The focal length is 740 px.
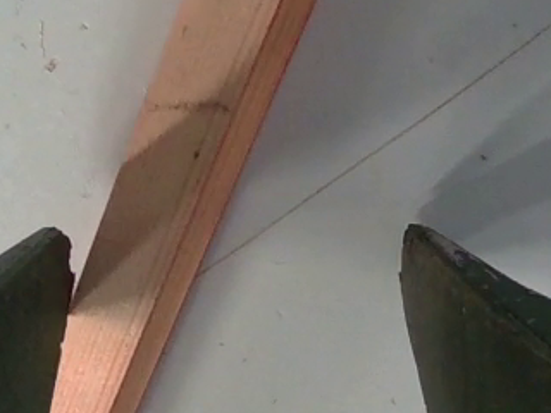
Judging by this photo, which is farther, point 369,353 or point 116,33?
point 369,353

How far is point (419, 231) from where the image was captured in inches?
5.57

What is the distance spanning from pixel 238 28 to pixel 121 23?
0.031 metres

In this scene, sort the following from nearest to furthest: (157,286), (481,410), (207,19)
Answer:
(481,410) → (207,19) → (157,286)

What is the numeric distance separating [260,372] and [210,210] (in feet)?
0.147

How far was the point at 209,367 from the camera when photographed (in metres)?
0.172

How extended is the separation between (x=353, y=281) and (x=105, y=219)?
0.174 feet

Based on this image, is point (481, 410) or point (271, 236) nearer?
point (481, 410)

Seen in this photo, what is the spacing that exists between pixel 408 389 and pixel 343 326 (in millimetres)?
21

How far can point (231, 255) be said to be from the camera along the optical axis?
0.159 metres

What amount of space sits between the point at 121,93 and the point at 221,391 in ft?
0.239

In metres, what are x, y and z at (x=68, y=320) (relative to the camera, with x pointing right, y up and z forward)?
(-0.043, -0.023, 0.152)

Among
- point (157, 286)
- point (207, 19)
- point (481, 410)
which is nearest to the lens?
point (481, 410)

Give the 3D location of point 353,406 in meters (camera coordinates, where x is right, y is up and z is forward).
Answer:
(0.017, -0.045, 0.171)

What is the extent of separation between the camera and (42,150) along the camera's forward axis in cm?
15.6

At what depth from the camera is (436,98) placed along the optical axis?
5.53 inches

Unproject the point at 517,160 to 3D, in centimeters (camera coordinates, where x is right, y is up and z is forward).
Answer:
(4.6, 0.9, 14.3)

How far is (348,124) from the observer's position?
145 mm

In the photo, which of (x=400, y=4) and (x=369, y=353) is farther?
(x=369, y=353)

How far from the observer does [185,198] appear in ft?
0.449

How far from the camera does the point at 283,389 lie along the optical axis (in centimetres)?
17.2

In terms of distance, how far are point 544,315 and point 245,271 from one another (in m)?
0.074

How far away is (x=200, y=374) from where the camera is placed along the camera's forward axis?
173 millimetres
